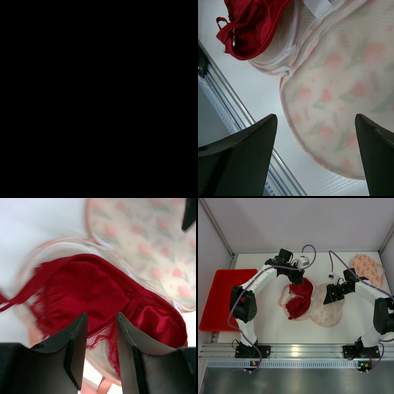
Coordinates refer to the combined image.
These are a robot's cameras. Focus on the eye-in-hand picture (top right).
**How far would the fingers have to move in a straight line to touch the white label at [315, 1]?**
12.5 centimetres.

